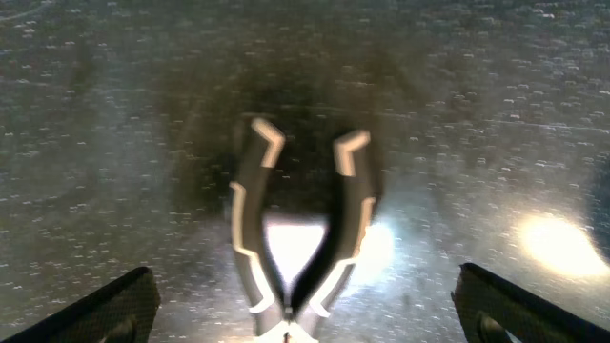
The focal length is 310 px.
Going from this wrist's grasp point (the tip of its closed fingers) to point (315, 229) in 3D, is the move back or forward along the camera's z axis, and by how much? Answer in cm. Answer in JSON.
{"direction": "forward", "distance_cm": 4.3}

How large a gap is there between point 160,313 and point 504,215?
0.168m

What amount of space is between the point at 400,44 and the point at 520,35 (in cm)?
5.2

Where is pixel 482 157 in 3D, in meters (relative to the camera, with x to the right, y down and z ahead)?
(0.083, -0.007, 0.139)

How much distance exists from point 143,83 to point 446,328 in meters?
0.181

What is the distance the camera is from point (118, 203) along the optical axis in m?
0.131

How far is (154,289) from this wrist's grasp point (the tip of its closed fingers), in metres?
0.048

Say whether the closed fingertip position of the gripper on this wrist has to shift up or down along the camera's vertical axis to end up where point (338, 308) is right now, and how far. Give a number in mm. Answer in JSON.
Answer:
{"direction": "down", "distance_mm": 30}

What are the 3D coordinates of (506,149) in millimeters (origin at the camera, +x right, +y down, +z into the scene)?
(94, -11, 139)

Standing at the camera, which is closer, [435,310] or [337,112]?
[337,112]

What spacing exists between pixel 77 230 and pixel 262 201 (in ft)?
0.265

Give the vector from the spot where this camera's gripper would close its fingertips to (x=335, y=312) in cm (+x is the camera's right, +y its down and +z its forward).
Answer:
(1.8, 3.2, 5.3)

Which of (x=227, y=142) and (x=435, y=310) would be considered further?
(x=435, y=310)

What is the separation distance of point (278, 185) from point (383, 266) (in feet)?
0.208

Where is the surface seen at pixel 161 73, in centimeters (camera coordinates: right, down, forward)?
(-5.4, -3.9, 12.2)

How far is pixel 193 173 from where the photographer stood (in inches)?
5.16

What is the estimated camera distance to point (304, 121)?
0.426 feet

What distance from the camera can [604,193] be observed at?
0.147 meters

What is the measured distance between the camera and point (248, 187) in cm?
12.0

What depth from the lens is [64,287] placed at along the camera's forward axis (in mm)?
137

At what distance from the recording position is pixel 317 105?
0.423ft

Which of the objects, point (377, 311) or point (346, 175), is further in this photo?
point (377, 311)

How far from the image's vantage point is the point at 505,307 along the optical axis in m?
0.070

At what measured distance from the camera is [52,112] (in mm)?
123

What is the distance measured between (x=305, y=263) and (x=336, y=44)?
3.79 inches
